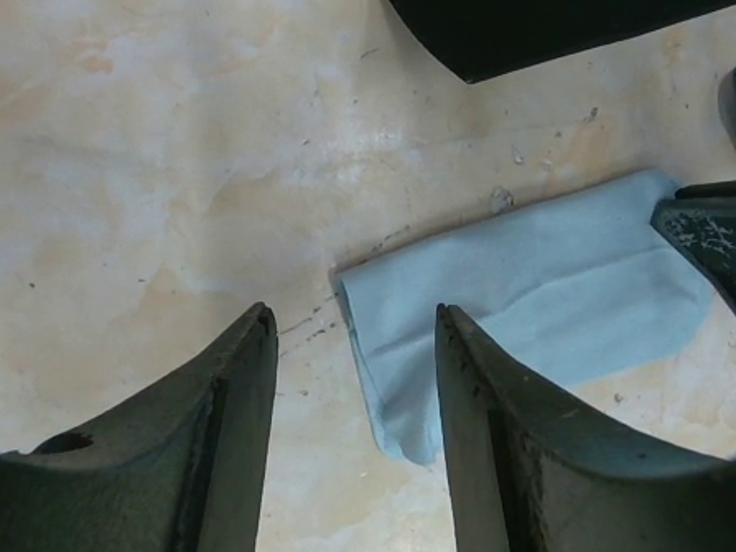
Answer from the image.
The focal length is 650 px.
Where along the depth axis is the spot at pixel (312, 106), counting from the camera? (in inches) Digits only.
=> 6.8
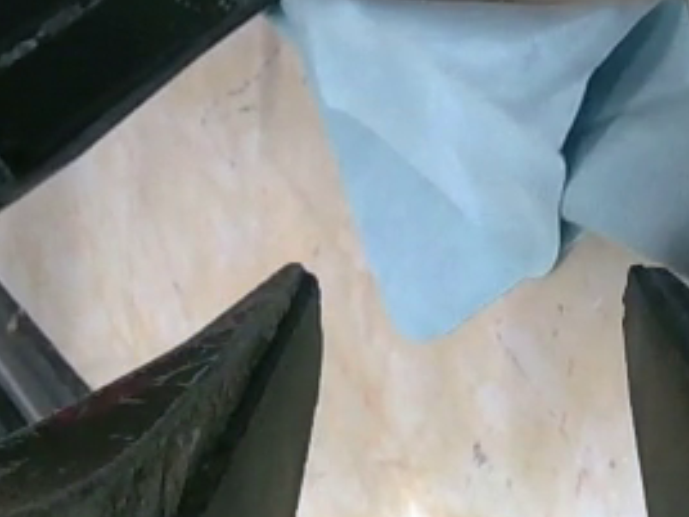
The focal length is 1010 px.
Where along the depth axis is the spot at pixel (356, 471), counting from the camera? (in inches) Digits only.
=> 9.9
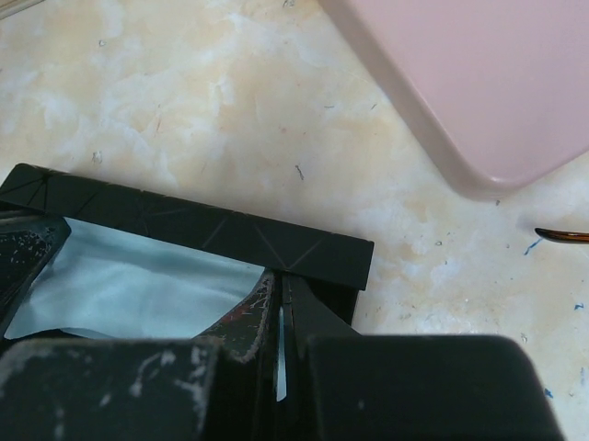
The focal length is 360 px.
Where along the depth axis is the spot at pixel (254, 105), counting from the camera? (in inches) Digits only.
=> 6.7
